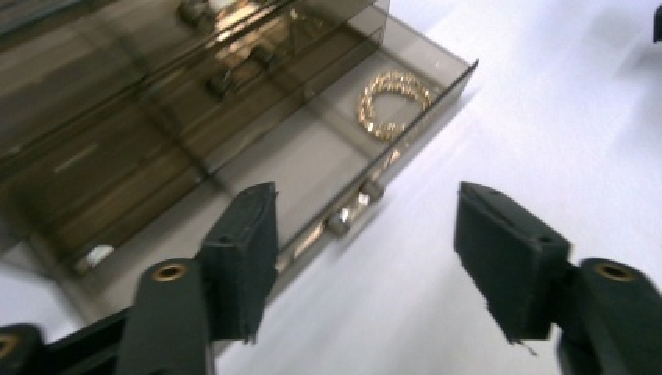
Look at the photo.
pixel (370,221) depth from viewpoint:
17.7 cm.
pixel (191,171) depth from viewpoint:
17.1 cm.
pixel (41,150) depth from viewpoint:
11.1 cm.
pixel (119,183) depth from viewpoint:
14.5 cm.
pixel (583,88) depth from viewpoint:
22.8 cm.
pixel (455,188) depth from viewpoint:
18.8 cm.
